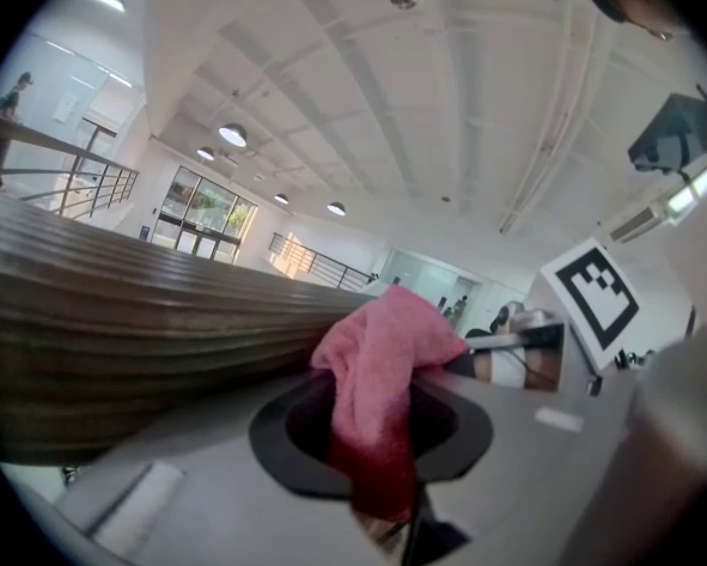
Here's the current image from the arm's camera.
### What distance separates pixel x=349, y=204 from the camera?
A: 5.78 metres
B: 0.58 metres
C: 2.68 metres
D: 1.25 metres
A

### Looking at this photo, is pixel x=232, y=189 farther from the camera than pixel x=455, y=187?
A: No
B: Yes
B

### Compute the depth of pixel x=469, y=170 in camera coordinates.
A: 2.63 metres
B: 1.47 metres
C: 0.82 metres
A

